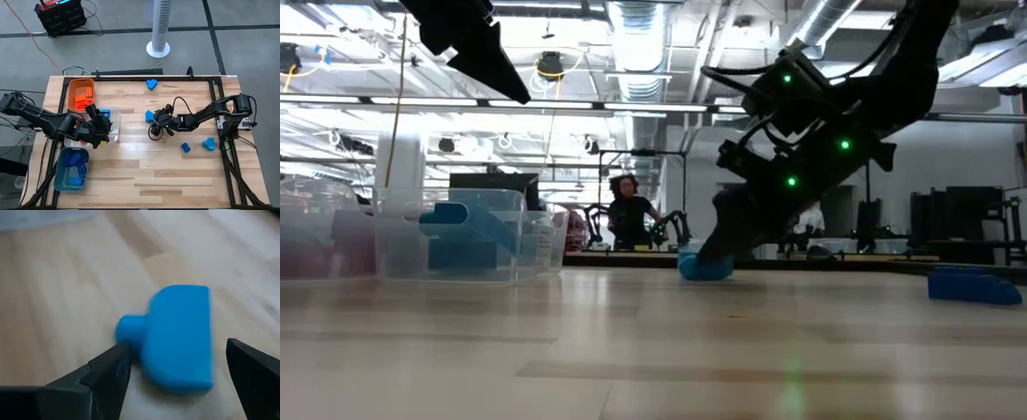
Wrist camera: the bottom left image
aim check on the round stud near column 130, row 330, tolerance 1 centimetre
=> no
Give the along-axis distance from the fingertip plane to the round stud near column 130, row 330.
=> 7 millimetres in the pointing direction.
